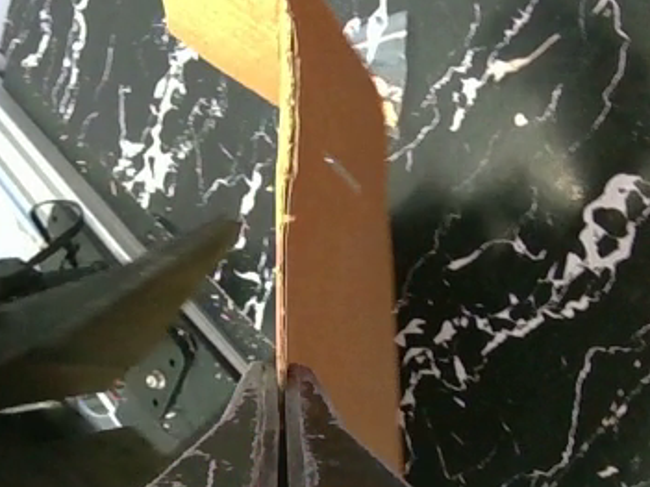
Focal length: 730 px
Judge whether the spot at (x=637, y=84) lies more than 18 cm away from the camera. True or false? true
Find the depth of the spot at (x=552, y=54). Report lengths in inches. ~13 in
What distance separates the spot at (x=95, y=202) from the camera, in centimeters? ~57 cm
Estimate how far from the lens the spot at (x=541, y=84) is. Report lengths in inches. ~13 in
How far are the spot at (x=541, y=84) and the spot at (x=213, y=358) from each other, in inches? ~11 in
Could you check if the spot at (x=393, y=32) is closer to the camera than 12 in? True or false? false
